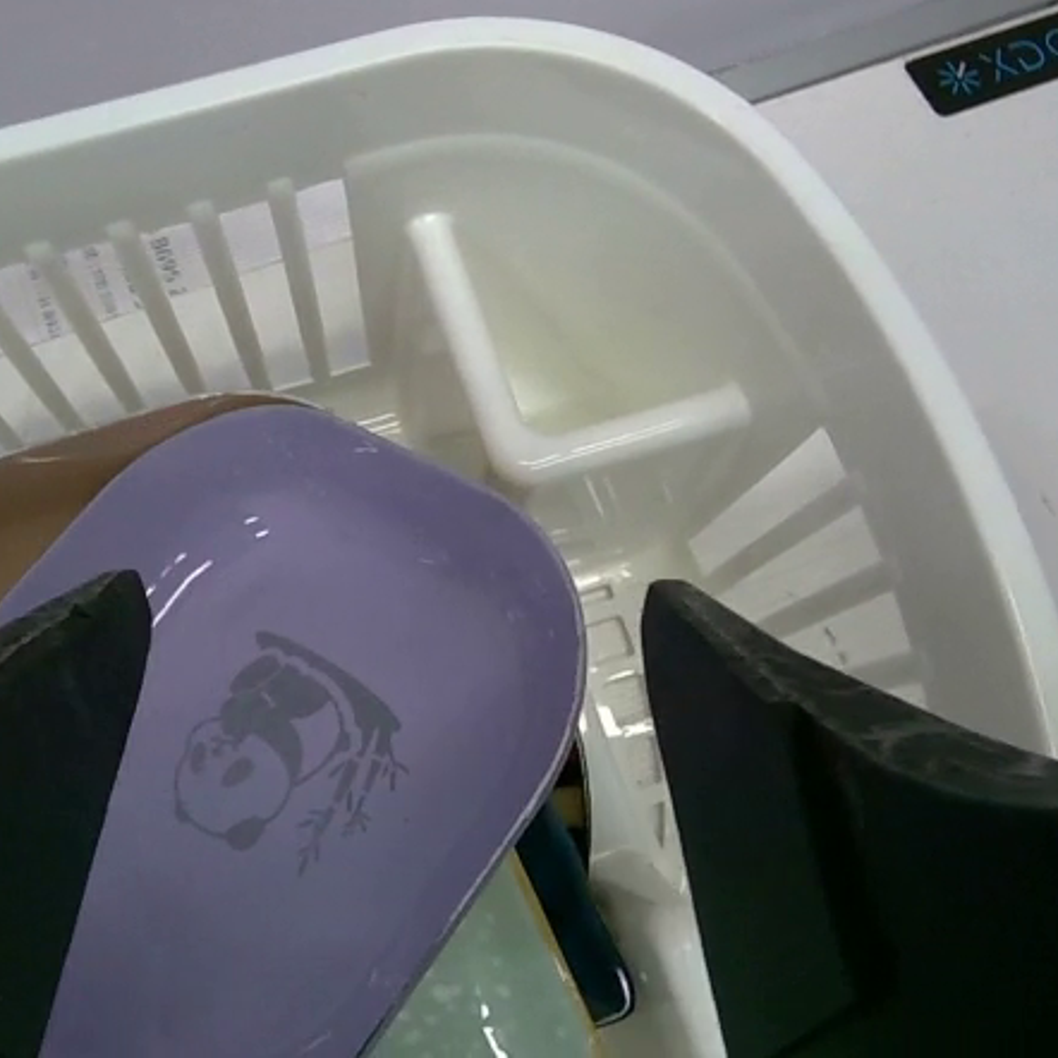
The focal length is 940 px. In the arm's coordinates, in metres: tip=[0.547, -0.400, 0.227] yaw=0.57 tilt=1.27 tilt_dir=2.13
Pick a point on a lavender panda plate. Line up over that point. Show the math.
Lavender panda plate: pixel (300, 724)
Spot straight below the gripper: (393, 673)
Error right in the picture ≈ -0.020 m
Error up in the picture ≈ -0.011 m
Picture right, in the arm's axes = (cos(yaw), sin(yaw)) = (cos(0.57), sin(0.57)) = (0.842, 0.540)
Picture up, in the arm's axes = (-sin(yaw), cos(yaw)) = (-0.540, 0.842)
Move = error right × picture right + error up × picture up = -0.020 × (0.842, 0.540) + (-0.011) × (-0.540, 0.842) = (-0.011, -0.020) m
Target = tip + move = (0.547, -0.400) + (-0.011, -0.020) = (0.536, -0.420) m
Distance to move = √((-0.011)² + (-0.020)²) = 0.023 m
Lined up already (within 0.02 m)? 0.023 ≥ 0.02, so no
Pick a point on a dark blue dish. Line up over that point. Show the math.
Dark blue dish: pixel (566, 891)
Spot straight below the gripper: (393, 673)
Error right in the picture ≈ 0.045 m
Error up in the picture ≈ -0.046 m
Picture right, in the arm's axes = (cos(yaw), sin(yaw)) = (cos(0.57), sin(0.57)) = (0.842, 0.540)
Picture up, in the arm's axes = (-sin(yaw), cos(yaw)) = (-0.540, 0.842)
Move = error right × picture right + error up × picture up = 0.045 × (0.842, 0.540) + (-0.046) × (-0.540, 0.842) = (0.063, -0.014) m
Target = tip + move = (0.547, -0.400) + (0.063, -0.014) = (0.610, -0.414) m
Distance to move = √(0.063² + (-0.014)²) = 0.065 m
Lined up already (within 0.02 m)? 0.065 ≥ 0.02, so no
